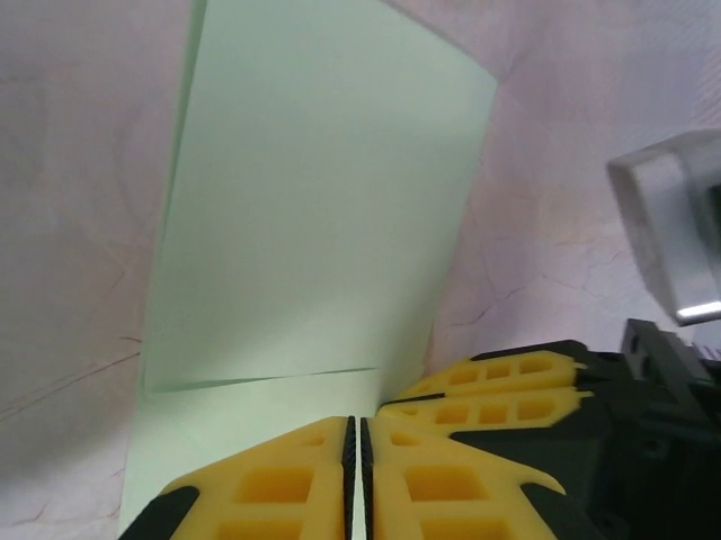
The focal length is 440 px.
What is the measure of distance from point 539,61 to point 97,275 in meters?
0.16

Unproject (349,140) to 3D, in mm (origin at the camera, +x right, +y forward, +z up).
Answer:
(-1, 115, 34)

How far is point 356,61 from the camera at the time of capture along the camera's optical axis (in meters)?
0.11

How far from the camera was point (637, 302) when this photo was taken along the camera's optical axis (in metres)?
0.32

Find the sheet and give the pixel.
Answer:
[328,203]

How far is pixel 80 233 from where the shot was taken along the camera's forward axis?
0.08 m

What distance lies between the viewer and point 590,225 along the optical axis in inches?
9.09

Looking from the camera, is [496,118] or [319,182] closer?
[319,182]

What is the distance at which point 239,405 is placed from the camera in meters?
0.11

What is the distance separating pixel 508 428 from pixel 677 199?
67mm

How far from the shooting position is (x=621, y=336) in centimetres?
31.3

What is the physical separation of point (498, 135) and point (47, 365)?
0.15 meters

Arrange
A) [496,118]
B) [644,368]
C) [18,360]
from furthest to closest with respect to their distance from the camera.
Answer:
1. [496,118]
2. [644,368]
3. [18,360]

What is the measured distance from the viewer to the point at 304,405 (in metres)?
0.13

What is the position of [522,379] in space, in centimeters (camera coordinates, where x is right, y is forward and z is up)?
(5.2, 13.5, -3.3)

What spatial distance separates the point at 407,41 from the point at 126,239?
0.289ft

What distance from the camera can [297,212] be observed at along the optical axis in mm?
110
